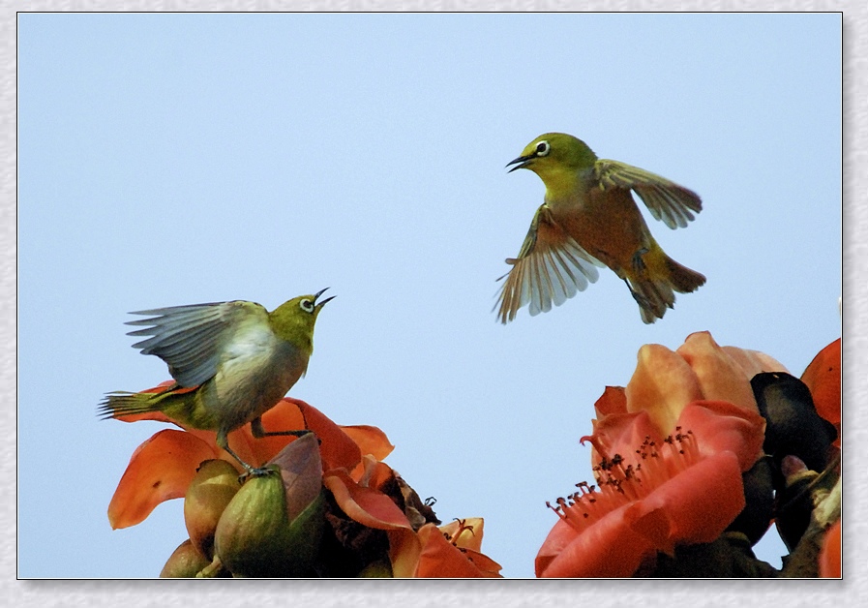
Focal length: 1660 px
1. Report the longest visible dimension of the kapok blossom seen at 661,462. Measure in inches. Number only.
4.1
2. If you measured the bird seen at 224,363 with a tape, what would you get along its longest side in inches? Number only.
4.4
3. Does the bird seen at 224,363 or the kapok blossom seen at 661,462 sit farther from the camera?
bird
